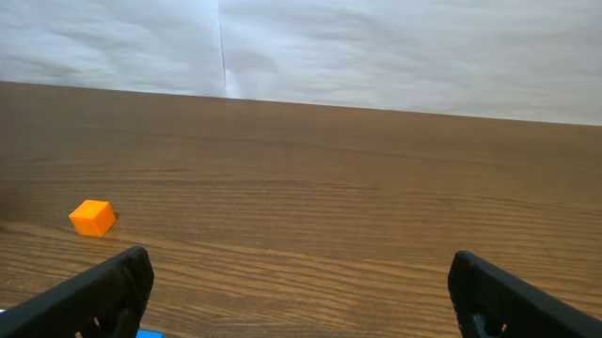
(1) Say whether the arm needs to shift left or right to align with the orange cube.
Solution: left
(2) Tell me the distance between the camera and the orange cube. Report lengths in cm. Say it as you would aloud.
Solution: thirty-one centimetres
